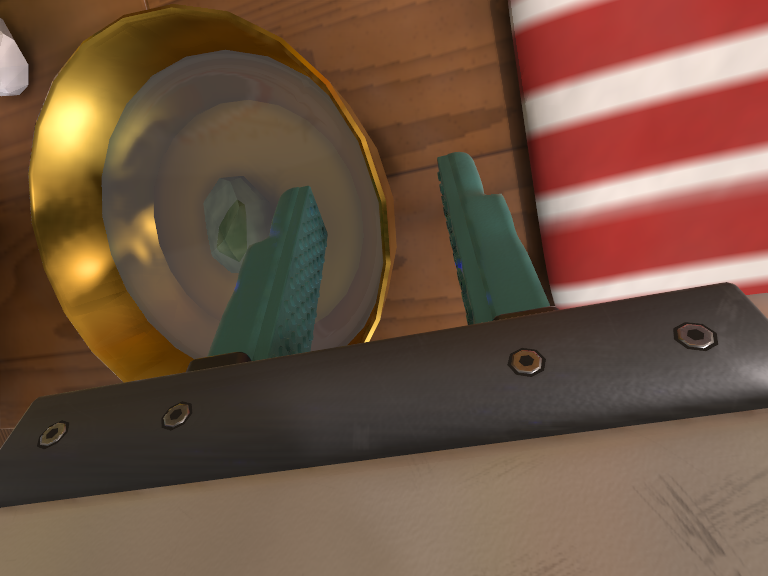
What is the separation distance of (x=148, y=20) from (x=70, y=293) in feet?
0.38

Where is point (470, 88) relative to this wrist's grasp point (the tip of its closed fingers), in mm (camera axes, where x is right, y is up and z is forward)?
(34, 45, 21)

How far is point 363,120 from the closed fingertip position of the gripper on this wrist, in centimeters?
5.2

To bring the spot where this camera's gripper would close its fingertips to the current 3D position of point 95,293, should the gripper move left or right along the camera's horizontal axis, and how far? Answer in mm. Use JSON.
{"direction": "left", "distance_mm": 126}

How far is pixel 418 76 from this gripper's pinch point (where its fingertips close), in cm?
5.9

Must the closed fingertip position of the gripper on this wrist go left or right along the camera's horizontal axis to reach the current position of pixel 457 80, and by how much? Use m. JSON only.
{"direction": "right", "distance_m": 0.029}

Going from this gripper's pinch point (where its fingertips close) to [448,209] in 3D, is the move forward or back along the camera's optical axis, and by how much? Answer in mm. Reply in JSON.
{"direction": "back", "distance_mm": 32}

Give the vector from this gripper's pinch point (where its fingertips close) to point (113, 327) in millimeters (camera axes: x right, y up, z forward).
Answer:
(-118, -47, 50)

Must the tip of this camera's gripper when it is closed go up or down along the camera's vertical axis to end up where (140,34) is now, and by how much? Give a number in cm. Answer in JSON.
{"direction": "up", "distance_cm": 5.7}

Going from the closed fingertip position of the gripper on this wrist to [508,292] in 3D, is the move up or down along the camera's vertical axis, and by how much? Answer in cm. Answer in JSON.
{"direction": "down", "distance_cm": 3.1}

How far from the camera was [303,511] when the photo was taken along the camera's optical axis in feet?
0.17

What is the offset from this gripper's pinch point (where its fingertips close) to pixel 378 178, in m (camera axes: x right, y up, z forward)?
(0.000, 0.003, -0.012)

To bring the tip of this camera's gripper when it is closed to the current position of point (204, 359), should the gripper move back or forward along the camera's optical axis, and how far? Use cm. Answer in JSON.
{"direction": "back", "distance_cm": 6.1}

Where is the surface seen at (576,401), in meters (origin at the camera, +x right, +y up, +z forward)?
(0.023, -0.013, 0.054)

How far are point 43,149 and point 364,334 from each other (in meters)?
0.14

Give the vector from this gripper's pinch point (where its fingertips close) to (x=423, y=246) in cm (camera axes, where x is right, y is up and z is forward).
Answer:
(1.8, -1.2, 4.1)

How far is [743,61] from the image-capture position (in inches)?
5.51

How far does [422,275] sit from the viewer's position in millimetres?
195

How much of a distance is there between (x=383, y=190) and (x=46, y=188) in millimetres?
141

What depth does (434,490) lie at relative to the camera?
0.161 ft
